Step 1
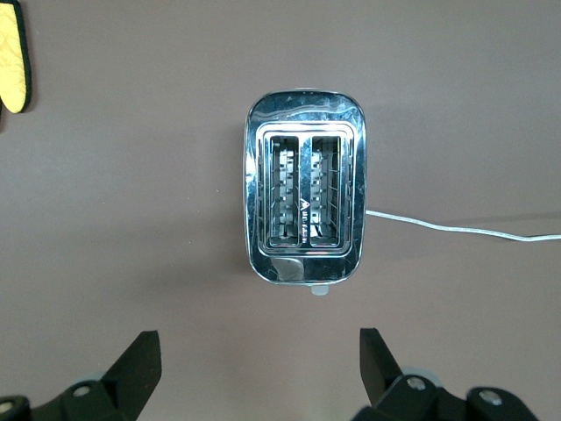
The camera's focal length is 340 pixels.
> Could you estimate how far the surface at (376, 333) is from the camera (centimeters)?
14.6
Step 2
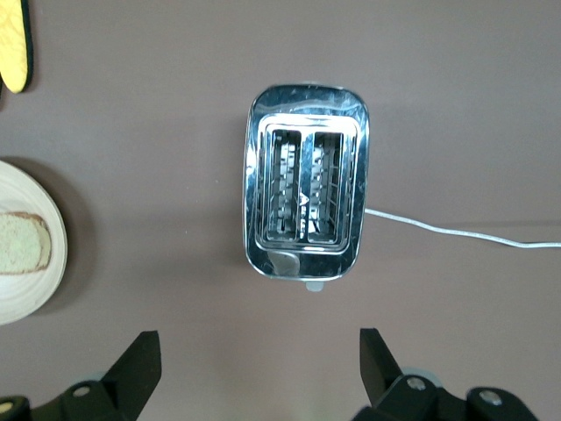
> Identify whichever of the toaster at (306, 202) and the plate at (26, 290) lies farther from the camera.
plate
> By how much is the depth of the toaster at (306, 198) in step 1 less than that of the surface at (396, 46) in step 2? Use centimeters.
13.3
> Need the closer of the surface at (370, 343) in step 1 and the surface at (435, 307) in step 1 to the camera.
surface at (370, 343) in step 1
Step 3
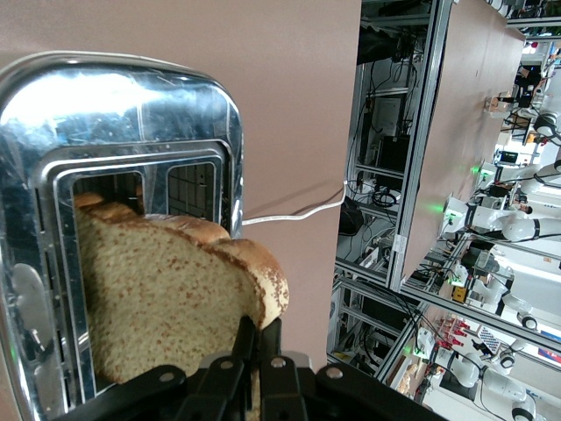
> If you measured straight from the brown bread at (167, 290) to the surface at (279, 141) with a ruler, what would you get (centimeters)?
42.1
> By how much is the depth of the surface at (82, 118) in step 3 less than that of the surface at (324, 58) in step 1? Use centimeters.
42.1
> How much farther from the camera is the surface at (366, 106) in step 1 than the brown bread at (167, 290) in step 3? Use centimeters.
41.4
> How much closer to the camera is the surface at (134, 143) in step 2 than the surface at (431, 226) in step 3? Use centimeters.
110.0
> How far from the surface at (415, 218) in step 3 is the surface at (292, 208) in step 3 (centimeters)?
95.5
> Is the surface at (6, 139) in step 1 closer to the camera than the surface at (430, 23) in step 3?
yes
